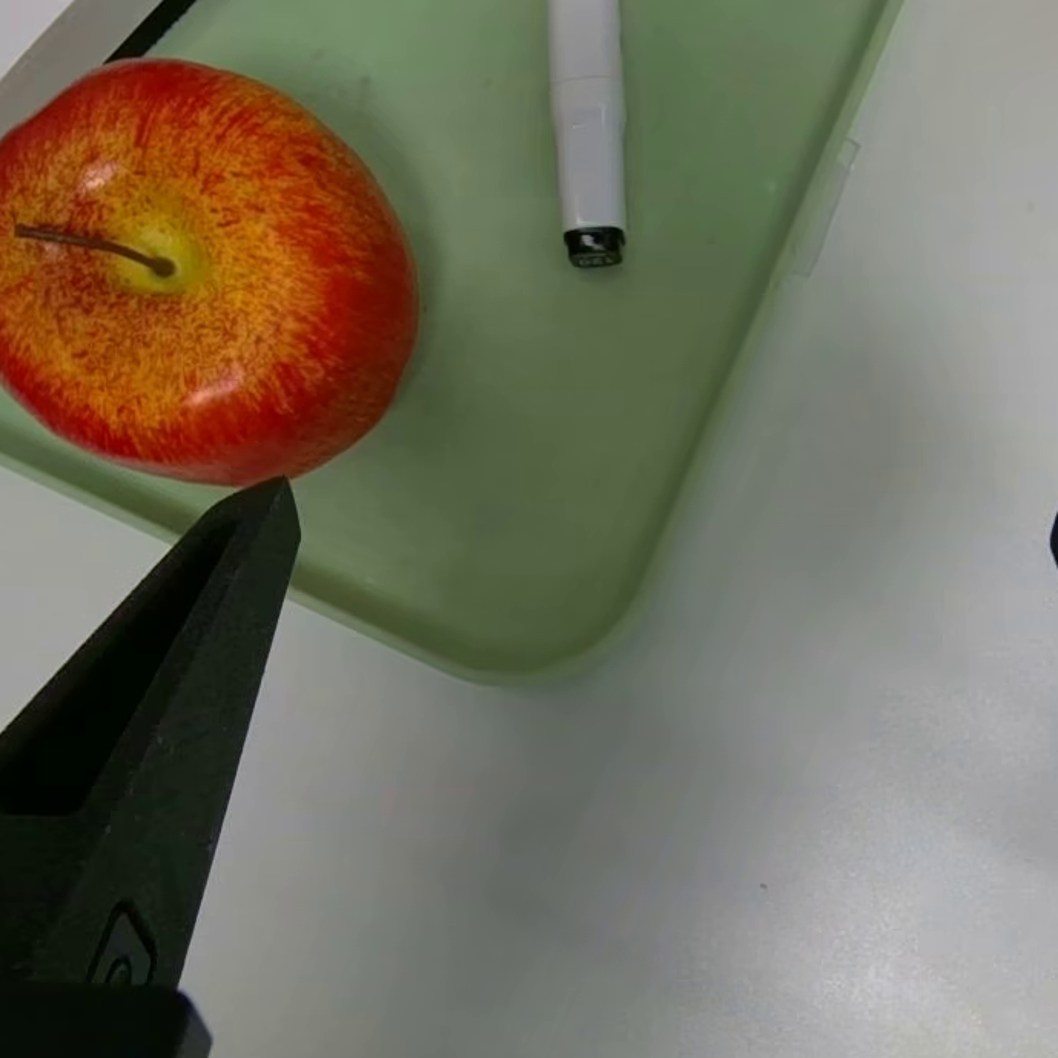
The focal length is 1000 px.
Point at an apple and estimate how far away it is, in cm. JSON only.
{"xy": [191, 289], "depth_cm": 17.2}
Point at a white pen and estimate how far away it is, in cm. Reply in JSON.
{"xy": [587, 82], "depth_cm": 20.9}
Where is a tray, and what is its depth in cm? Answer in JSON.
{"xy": [486, 519], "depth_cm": 22.9}
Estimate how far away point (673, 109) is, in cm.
22.0
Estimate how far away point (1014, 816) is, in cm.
21.2
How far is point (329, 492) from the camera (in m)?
0.234
